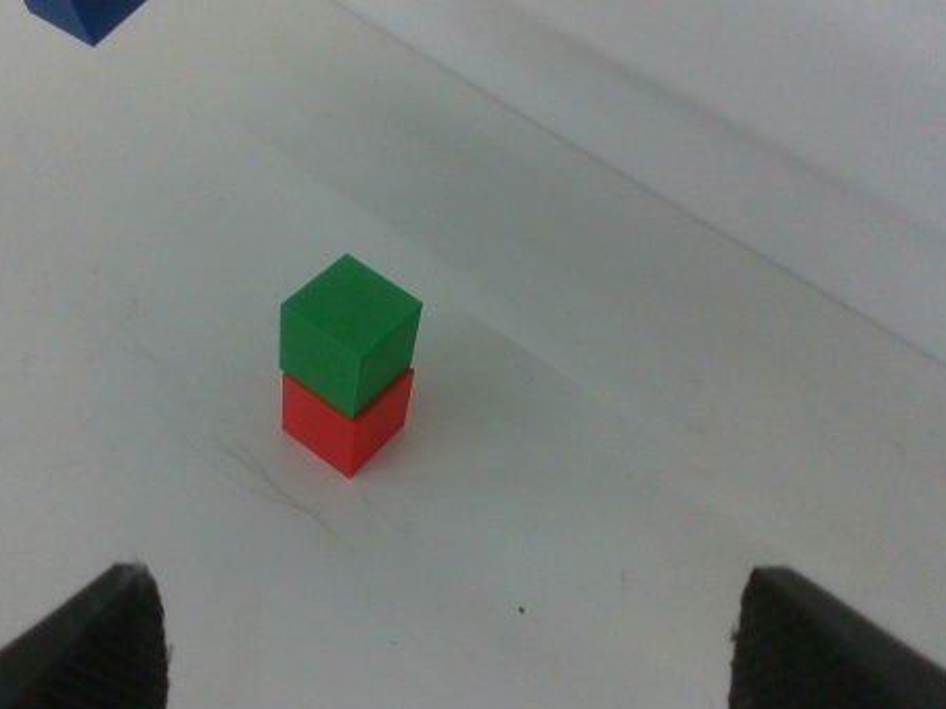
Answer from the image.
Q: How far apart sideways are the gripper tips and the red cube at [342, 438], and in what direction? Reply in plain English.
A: The left/right gap between the gripper fingers and the red cube at [342, 438] measures 4.2 cm left.
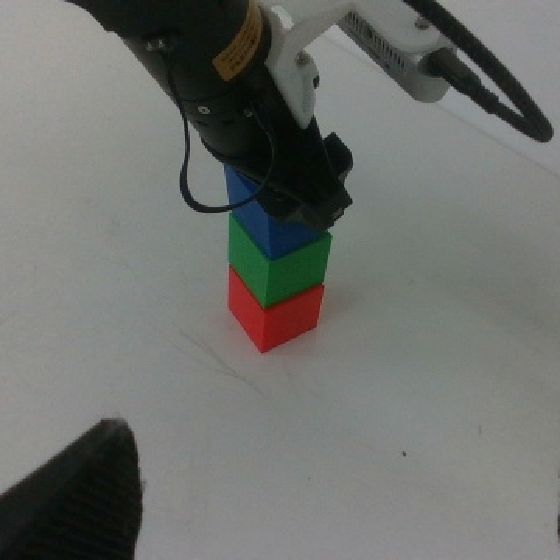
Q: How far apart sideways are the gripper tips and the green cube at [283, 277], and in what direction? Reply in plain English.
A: The left/right gap between the gripper fingers and the green cube at [283, 277] measures 3.1 cm left.
